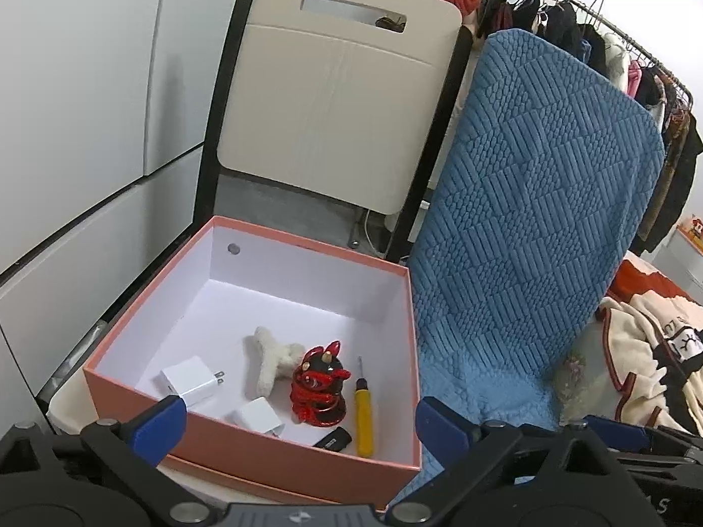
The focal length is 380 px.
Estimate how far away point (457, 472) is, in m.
0.07
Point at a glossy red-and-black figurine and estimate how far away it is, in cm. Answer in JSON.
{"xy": [319, 387], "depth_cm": 42.7}
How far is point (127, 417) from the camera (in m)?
0.33
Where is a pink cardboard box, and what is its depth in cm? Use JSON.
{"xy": [253, 443], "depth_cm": 31.7}
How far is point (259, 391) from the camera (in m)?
0.46
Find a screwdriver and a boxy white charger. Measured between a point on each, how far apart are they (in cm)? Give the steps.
Screwdriver: pixel (364, 418), depth ≈ 46.6 cm
Boxy white charger: pixel (188, 382), depth ≈ 43.6 cm
Offset in the image plane ≈ 21.9 cm
Depth offset = 46.6 - 43.6 = 3.0 cm
Straight-line distance = sqrt(offset in the image plane^2 + depth offset^2) = sqrt(21.9^2 + 3.0^2) = 22.1 cm
